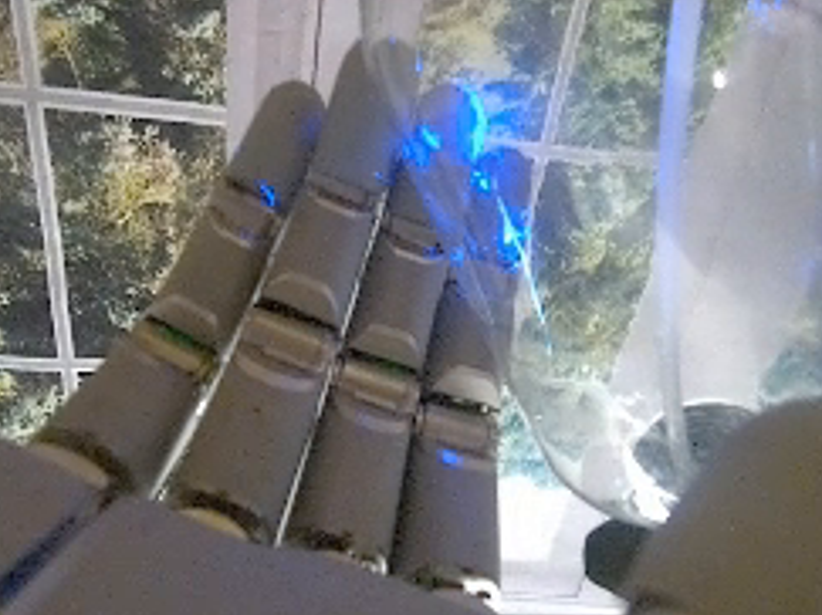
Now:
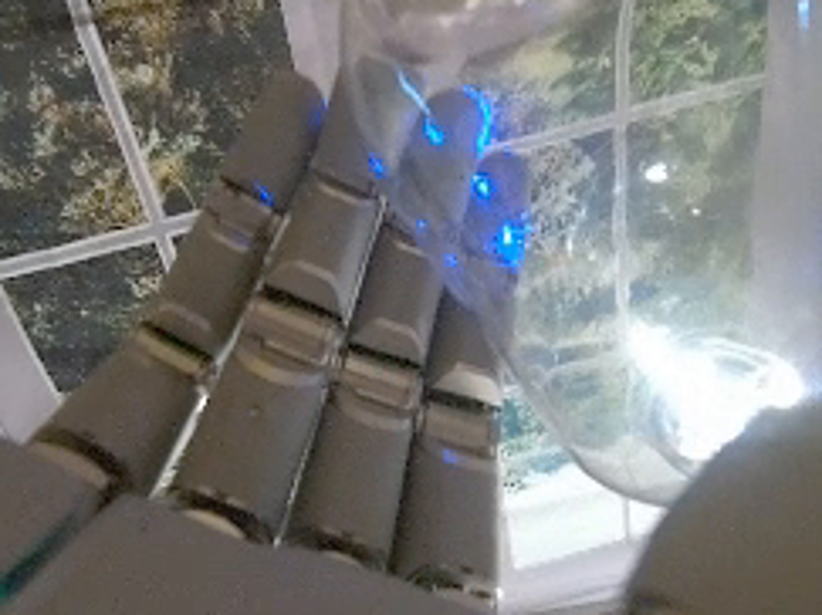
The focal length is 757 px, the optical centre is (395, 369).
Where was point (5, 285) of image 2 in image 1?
out of view
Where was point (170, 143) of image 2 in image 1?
[67, 7]
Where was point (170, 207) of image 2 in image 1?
[51, 77]
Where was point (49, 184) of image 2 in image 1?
out of view
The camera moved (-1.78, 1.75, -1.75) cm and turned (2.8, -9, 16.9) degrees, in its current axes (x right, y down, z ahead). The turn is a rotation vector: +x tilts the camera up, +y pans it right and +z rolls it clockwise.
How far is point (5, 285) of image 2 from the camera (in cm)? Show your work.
Same point in image 1: out of view, so can't triangulate
Depth by eye ≈ 52.6 cm
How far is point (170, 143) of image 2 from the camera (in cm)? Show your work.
Same point in image 1: (67, 7)
Lens distortion: small, but non-square pixels can throw off triangulation
Depth by eye ≈ 49.7 cm
